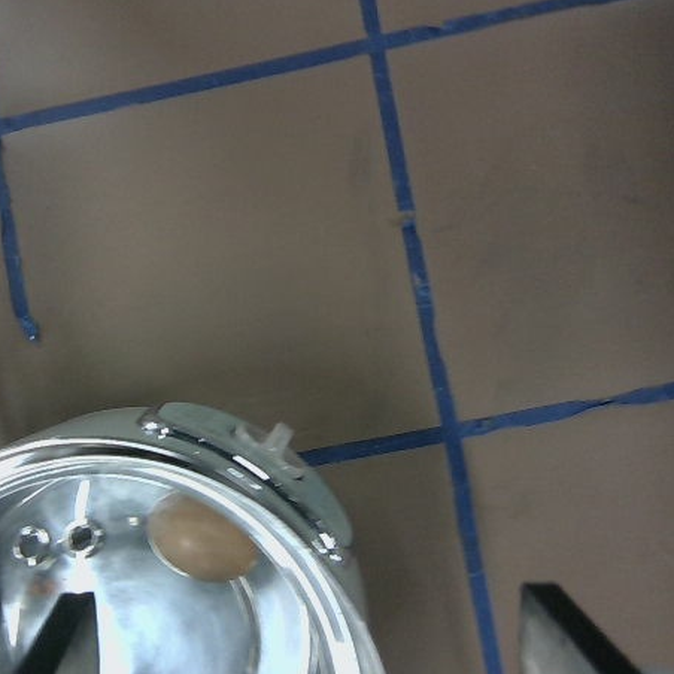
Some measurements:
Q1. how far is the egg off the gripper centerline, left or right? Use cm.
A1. left 3.7

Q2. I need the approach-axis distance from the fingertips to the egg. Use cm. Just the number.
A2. 17.5

